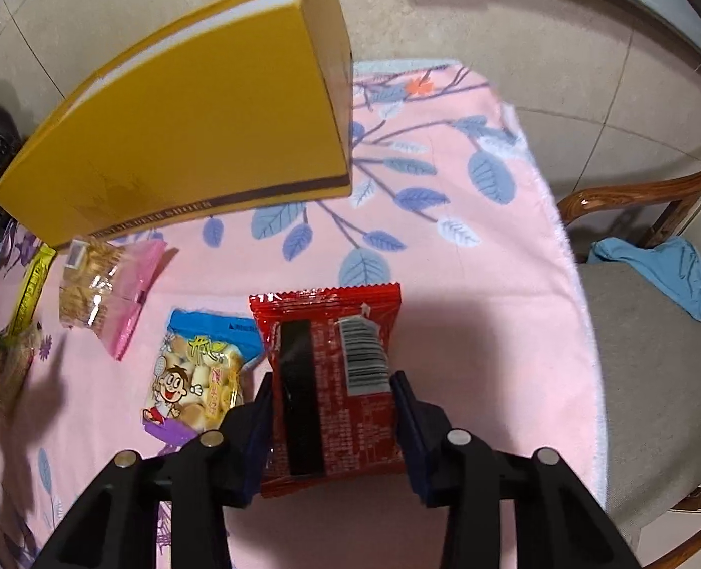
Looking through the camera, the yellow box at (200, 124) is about 126 mm away.
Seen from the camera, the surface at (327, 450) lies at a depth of 96 mm.
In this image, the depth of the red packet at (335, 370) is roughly 108 mm.
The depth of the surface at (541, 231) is 151 mm.
